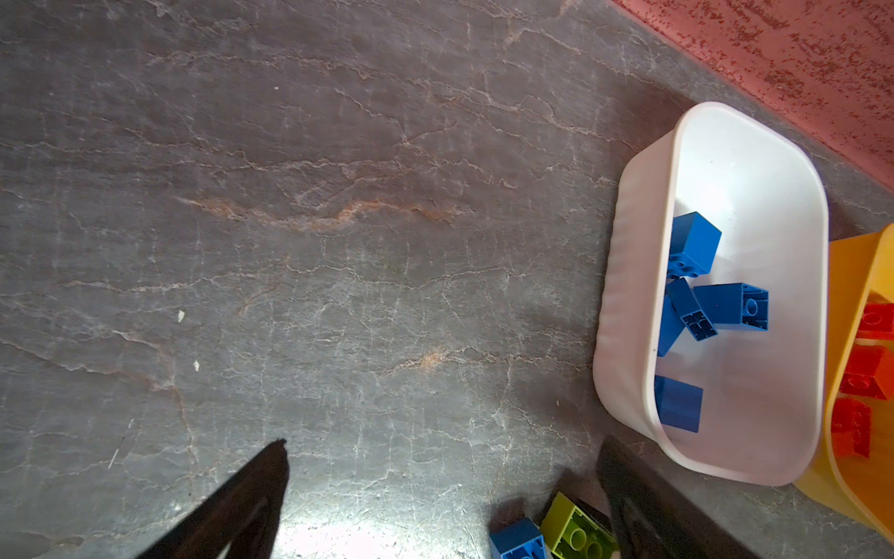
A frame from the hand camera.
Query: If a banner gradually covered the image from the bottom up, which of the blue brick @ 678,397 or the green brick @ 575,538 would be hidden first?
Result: The green brick
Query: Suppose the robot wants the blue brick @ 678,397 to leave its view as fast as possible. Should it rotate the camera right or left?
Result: Left
